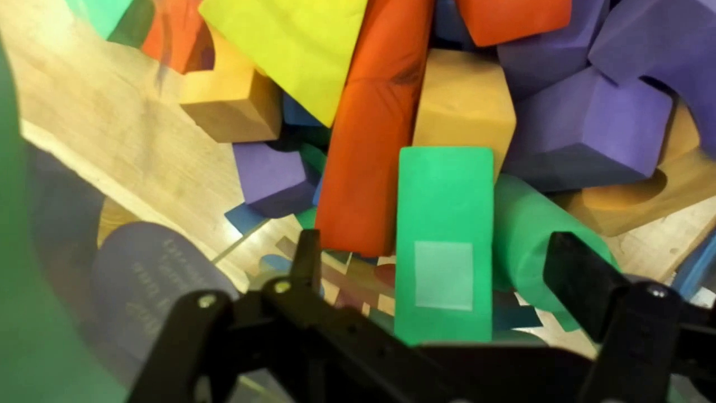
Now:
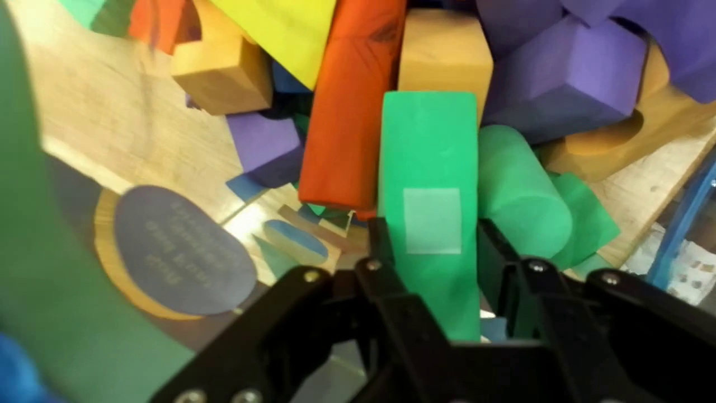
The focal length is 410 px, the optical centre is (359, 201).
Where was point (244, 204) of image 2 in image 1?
[242, 236]
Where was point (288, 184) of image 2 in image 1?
[291, 216]
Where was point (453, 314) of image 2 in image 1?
hidden
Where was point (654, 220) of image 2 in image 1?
[669, 275]
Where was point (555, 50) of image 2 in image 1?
[577, 103]
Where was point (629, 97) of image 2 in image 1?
[650, 158]
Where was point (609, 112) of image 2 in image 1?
[628, 172]
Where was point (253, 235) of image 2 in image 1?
[246, 272]
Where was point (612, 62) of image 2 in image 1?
[636, 121]
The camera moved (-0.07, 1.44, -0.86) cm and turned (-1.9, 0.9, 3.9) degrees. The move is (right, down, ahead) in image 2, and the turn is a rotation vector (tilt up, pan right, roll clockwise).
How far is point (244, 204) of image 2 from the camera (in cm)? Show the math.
Same point in image 1: (242, 236)
Lens distortion: small
Without the rotation = (242, 236) rotated by (1.9, -0.9, -3.9) degrees = (238, 231)
Shift in y = 231 - 204 = 27 px
Pixels from centre = 231 - 201 = 30 px
Depth = (focal length · move down - pixels from centre · move ahead) / shift = (410 · 1.44 - 30 · (-0.86)) / 27 = (590.4 - (-25.8)) / 27 = 616.2 / 27 = 22.8 cm
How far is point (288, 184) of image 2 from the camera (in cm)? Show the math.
Same point in image 1: (291, 216)
Lens distortion: small
Without the rotation = (291, 216) rotated by (1.9, -0.9, -3.9) degrees = (285, 207)
Shift in y = 207 - 184 = 23 px
Pixels from centre = 207 - 201 = 6 px
Depth = (focal length · move down - pixels from centre · move ahead) / shift = (410 · 1.44 - 6 · (-0.86)) / 23 = (590.4 - (-5.16)) / 23 = 595.56 / 23 = 25.9 cm
